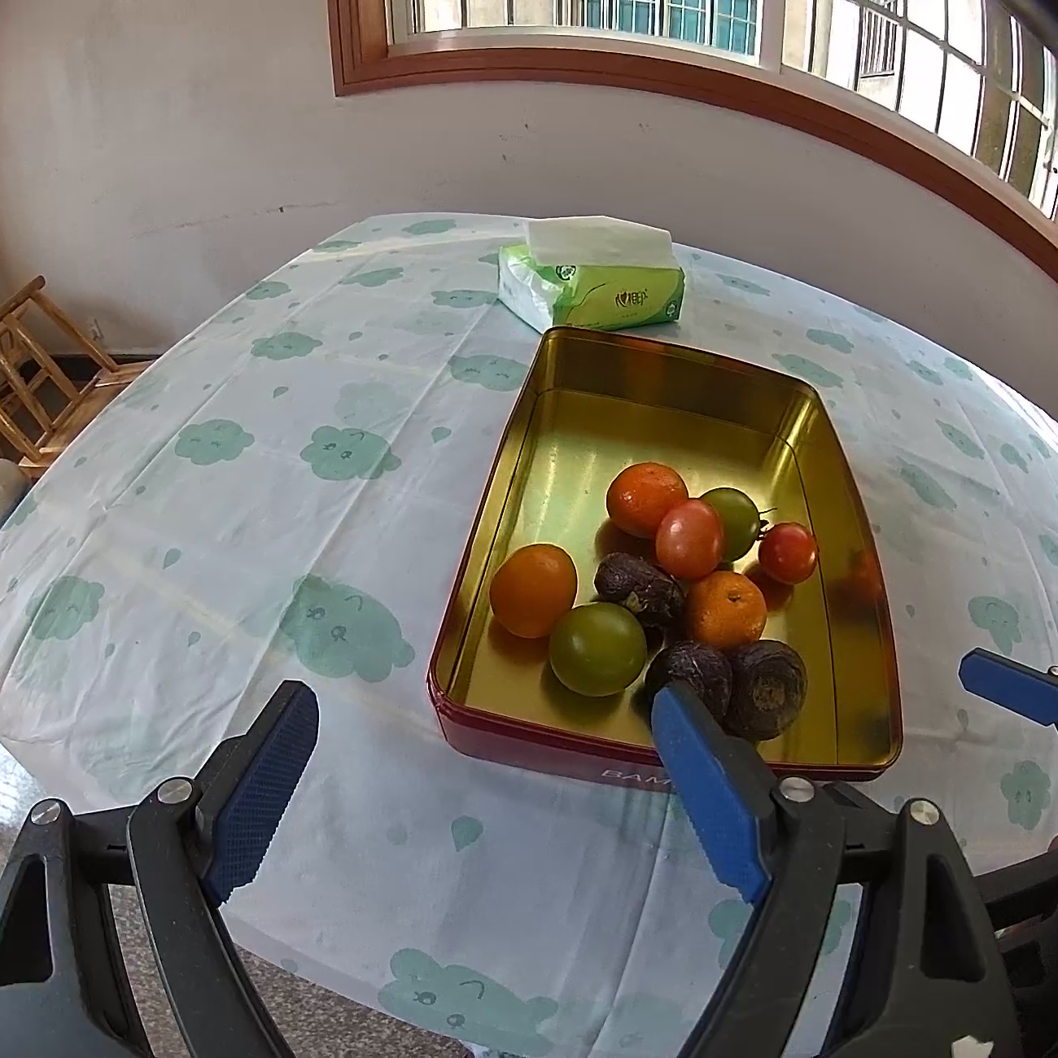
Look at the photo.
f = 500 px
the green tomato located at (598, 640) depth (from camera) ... 18 cm
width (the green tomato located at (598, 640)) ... 4 cm
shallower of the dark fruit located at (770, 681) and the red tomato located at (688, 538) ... The dark fruit
